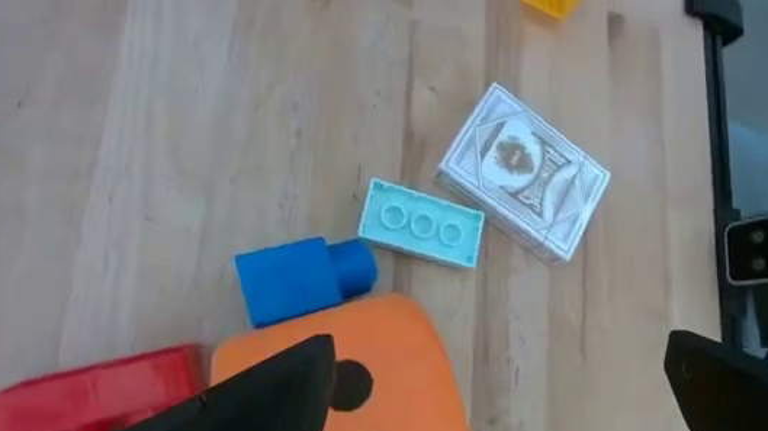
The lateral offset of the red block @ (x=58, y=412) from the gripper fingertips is 15 cm left.
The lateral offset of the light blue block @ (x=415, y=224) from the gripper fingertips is 3 cm left.
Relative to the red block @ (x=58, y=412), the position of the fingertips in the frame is higher.
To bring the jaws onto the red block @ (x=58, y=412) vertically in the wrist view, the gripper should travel 5 cm down.
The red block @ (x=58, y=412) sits 17 cm from the camera.
